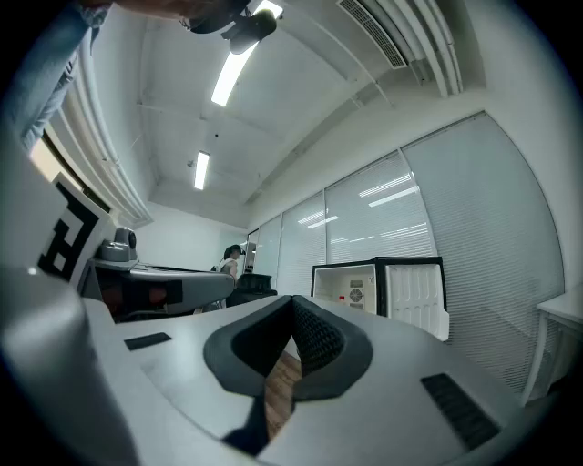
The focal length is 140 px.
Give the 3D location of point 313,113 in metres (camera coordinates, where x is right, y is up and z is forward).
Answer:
(0.319, 1.791, 1.777)

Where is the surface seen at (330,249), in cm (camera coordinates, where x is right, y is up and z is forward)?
(44.3, -26.0, 161.5)

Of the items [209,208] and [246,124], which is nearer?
[246,124]

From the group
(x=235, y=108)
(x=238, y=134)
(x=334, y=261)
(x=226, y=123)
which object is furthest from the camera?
(x=238, y=134)

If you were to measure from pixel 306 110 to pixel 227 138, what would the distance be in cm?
155.1

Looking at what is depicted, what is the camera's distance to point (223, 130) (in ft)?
6.796

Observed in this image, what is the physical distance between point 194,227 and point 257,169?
241.3 centimetres

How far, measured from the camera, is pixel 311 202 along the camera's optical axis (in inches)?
83.94

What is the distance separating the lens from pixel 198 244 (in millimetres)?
3417

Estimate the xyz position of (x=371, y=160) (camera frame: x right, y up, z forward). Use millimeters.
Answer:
(898, 780, 1380)

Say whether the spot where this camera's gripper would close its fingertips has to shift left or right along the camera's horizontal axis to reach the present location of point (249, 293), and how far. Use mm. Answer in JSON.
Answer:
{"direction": "left", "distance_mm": 385}

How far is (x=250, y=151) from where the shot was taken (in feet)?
8.415

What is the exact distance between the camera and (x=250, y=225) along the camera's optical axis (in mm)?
4161

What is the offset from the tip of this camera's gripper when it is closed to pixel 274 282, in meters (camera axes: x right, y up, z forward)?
(-0.334, -0.947, 2.319)

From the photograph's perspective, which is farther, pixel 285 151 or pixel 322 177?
pixel 285 151

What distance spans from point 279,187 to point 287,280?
211.7 centimetres

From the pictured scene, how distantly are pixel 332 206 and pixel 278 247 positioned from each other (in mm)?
1343

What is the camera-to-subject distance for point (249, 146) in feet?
8.086

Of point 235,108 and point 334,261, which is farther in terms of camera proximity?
point 235,108

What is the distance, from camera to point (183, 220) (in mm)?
3271

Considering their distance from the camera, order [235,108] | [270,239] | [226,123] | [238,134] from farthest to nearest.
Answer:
[270,239] → [238,134] → [226,123] → [235,108]

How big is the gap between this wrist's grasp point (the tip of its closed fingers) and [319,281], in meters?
0.811

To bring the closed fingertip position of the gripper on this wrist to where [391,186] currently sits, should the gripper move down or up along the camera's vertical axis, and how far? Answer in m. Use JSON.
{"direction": "up", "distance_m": 0.466}

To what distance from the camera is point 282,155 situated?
2587 mm

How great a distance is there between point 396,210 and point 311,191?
1347 millimetres

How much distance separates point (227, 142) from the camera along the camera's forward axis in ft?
7.603

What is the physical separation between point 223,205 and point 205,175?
1.700m
